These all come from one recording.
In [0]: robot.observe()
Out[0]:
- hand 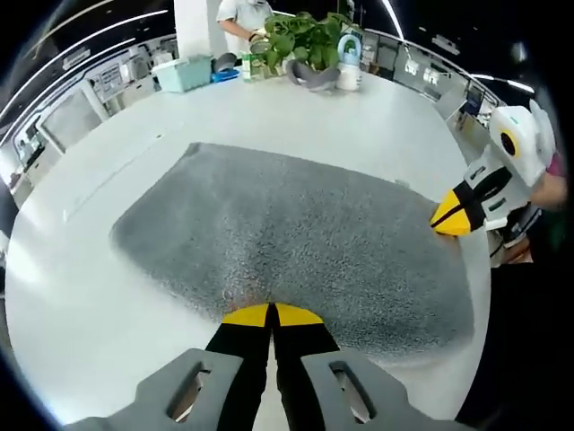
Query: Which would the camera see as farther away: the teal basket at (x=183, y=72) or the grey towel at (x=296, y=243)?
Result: The teal basket is further away.
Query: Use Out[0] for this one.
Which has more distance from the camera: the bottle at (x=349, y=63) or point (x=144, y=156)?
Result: The more distant is the bottle at (x=349, y=63).
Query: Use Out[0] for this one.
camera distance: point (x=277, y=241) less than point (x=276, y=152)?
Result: yes
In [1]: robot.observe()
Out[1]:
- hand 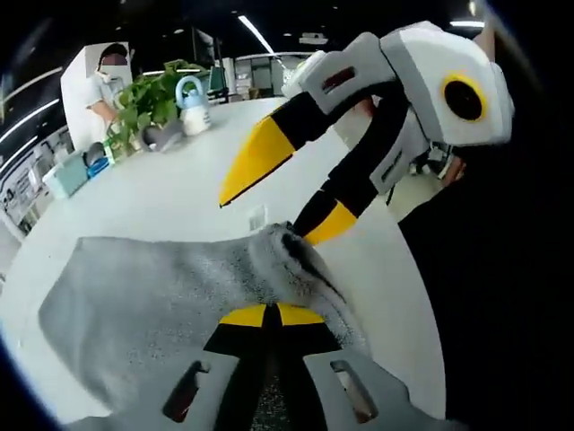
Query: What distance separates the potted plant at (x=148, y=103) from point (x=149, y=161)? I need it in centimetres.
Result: Approximately 20.7 centimetres.
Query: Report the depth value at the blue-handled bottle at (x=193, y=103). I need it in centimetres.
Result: Close to 47.7 centimetres.
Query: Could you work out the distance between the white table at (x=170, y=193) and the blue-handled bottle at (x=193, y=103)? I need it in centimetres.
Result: Around 40.1 centimetres, point to point.
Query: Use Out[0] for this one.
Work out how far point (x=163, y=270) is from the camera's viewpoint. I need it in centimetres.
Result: It's 13.0 centimetres away.
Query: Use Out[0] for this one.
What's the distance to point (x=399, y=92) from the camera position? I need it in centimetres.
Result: It's roughly 70.6 centimetres from the lens.
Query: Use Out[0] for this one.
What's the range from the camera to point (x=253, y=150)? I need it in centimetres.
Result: The camera is 22.4 centimetres from point (x=253, y=150).
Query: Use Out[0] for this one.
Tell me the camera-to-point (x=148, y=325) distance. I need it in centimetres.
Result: 10.6 centimetres, roughly.
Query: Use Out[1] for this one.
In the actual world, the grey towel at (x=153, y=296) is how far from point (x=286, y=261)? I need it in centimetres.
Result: Straight line: 11.6 centimetres.
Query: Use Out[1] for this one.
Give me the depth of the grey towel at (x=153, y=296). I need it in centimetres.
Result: That's 12.4 centimetres.
